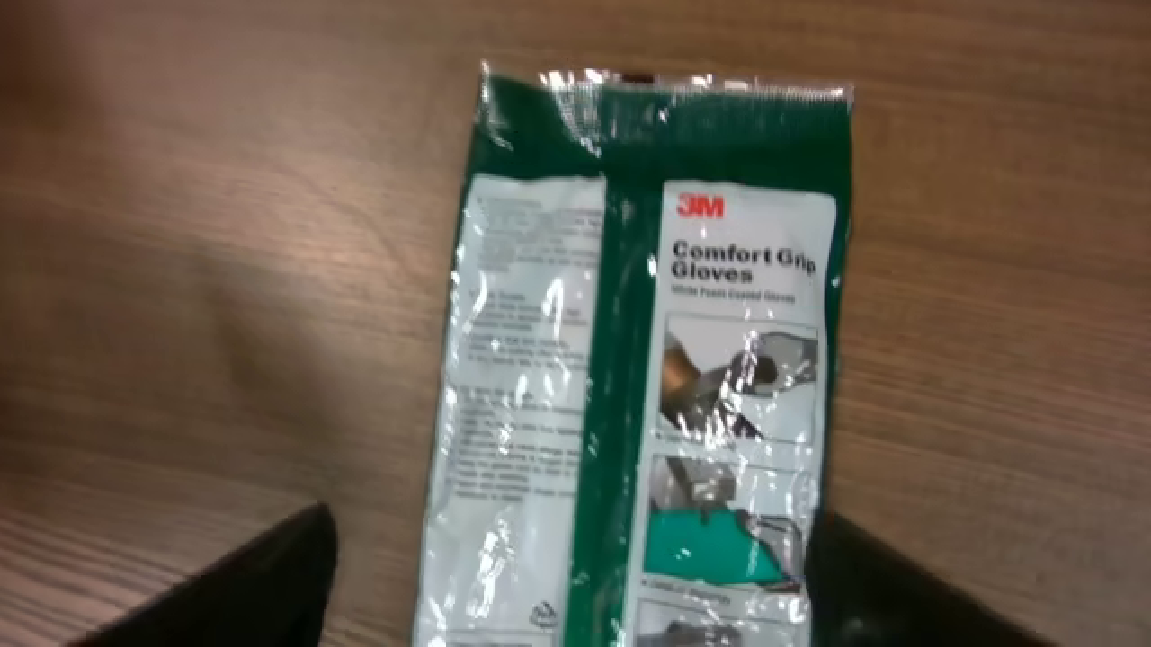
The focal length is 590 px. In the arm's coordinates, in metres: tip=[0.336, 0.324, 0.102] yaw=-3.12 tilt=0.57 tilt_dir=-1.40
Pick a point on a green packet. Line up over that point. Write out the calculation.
Green packet: at (630, 457)
Spot straight below the gripper: (601, 465)
Offset right in the picture ≈ 0.010 m
Offset up in the picture ≈ 0.003 m
Picture right, in the arm's axes = (cos(yaw), sin(yaw)) = (cos(-3.12), sin(-3.12)) = (-1.000, -0.022)
Picture up, in the arm's axes = (-sin(yaw), cos(yaw)) = (0.022, -1.000)
Move = offset right × picture right + offset up × picture up = 0.010 × (-1.000, -0.022) + 0.003 × (0.022, -1.000) = (-0.010, -0.003) m
New position = tip + move = (0.336, 0.324) + (-0.010, -0.003) = (0.326, 0.321) m
Length of the move = √((-0.010)² + (-0.003)²) = 0.010 m
Lined up before moving (within 0.02 m)? 0.010 < 0.02, so yes
